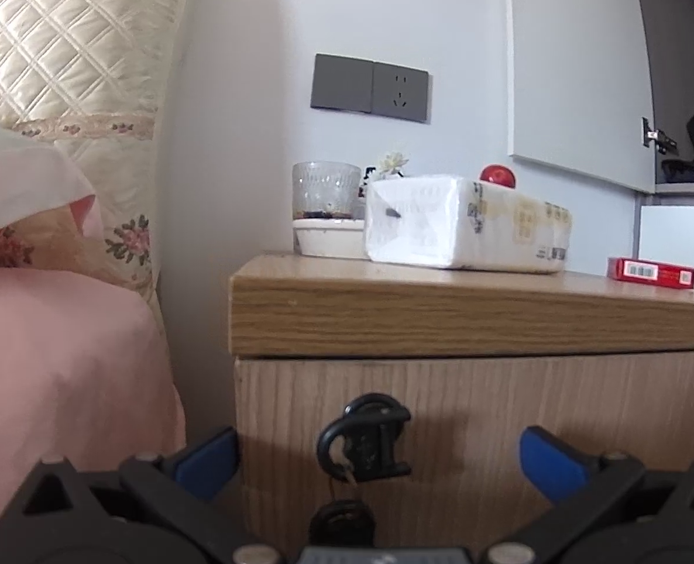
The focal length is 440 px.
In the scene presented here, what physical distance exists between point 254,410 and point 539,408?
0.379 ft

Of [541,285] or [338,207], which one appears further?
[338,207]

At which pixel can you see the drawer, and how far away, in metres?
[502,413], 0.161 metres

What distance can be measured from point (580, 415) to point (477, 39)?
64.5 cm

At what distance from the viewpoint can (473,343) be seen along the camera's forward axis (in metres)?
0.149

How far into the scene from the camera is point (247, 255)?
1.858ft

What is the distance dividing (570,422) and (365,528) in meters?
0.104

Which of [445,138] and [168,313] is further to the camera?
[445,138]

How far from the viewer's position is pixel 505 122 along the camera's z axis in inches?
24.91

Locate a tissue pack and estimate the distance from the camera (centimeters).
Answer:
(467, 226), 23.8 centimeters

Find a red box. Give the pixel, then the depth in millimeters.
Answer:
[652,272], 332 millimeters

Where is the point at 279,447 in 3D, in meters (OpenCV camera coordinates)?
(-0.025, 0.058, 0.144)

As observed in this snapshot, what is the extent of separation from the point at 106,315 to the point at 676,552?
0.336m

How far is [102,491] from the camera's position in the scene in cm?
7.6

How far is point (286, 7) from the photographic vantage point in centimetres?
54.1

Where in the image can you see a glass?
(327, 191)

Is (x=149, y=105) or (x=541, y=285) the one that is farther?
(x=149, y=105)

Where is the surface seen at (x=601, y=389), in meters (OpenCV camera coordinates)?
(0.116, 0.048, 0.170)

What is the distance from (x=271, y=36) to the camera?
54.2cm

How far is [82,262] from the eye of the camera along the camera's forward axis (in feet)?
1.297

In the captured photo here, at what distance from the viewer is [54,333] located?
0.203m

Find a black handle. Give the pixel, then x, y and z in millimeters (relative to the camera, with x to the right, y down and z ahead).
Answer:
[368, 436], at (6, 50, 134)
